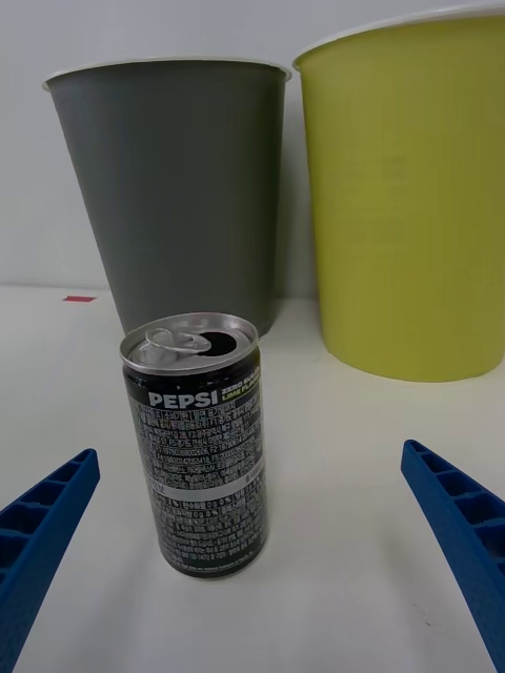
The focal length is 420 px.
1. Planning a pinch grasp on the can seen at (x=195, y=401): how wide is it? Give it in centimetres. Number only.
4.7
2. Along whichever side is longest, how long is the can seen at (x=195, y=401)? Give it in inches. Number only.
4.4
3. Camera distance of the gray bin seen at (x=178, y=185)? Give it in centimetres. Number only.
30.7
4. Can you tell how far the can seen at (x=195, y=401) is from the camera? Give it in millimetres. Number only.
138
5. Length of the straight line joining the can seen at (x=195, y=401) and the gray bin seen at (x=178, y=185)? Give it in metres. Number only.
0.220
